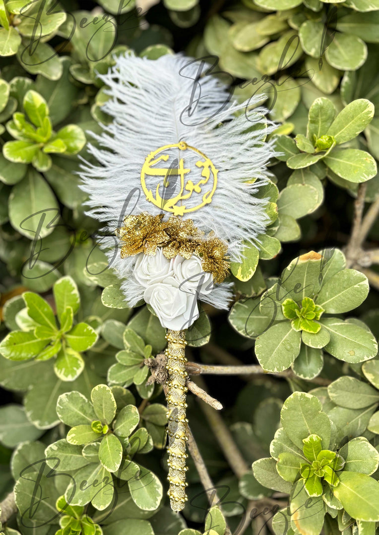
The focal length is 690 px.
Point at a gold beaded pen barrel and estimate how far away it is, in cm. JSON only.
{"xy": [176, 417], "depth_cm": 42.6}
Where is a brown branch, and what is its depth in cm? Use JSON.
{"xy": [356, 229], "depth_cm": 52.1}
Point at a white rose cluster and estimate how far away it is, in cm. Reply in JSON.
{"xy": [172, 287], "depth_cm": 42.5}
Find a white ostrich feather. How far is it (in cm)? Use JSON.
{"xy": [161, 127], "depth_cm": 47.3}
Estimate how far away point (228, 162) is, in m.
0.46
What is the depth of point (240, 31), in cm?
54.2
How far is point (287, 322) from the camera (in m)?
0.45
